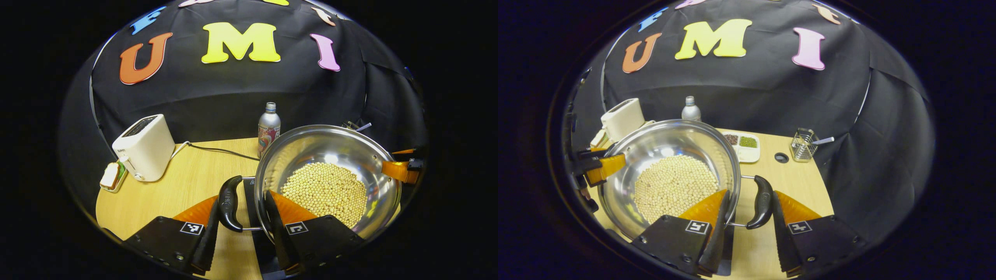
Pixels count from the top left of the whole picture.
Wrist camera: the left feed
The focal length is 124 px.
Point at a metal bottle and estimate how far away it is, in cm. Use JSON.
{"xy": [269, 130], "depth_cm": 30.5}
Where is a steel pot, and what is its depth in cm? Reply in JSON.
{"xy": [334, 146], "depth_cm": 19.2}
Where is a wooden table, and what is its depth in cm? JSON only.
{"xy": [186, 183], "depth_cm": 27.0}
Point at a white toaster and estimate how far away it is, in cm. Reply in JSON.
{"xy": [144, 146], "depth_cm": 22.9}
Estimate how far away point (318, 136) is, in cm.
18.9
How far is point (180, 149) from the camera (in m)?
0.393
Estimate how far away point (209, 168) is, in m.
0.322
